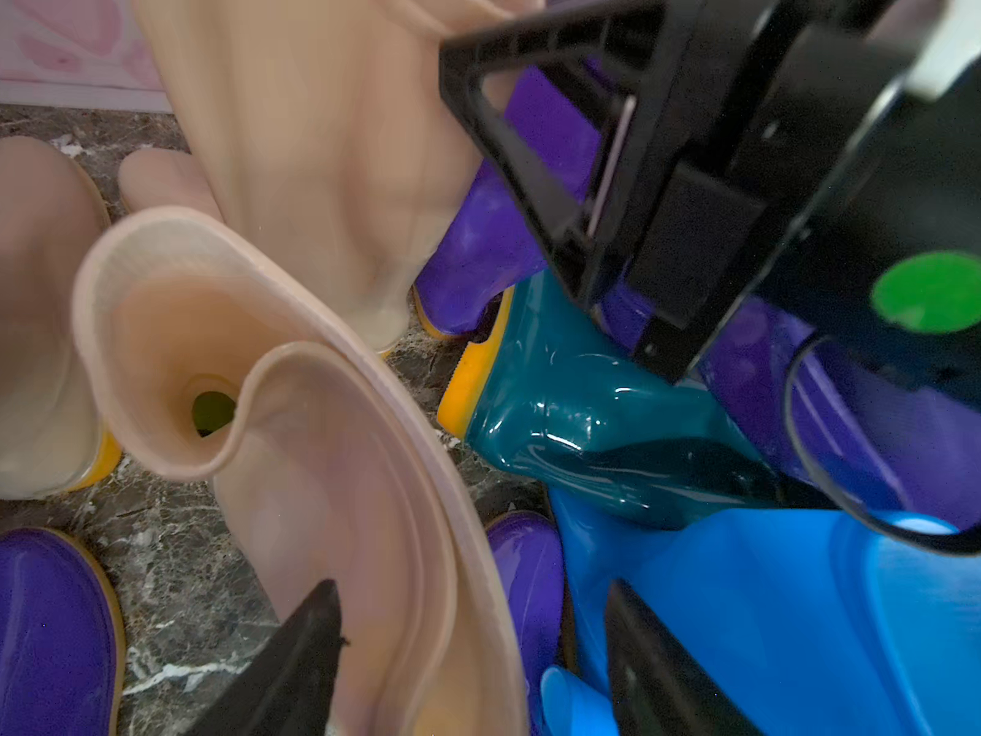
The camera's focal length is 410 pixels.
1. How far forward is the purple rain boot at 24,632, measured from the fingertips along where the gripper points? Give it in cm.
about 8.0 cm
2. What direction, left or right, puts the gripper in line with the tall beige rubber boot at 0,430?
left
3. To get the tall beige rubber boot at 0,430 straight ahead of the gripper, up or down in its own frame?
down
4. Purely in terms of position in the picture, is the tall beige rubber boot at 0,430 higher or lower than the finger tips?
higher
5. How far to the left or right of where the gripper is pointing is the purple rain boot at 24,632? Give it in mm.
249 mm to the left
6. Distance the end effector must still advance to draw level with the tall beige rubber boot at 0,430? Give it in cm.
about 10.4 cm
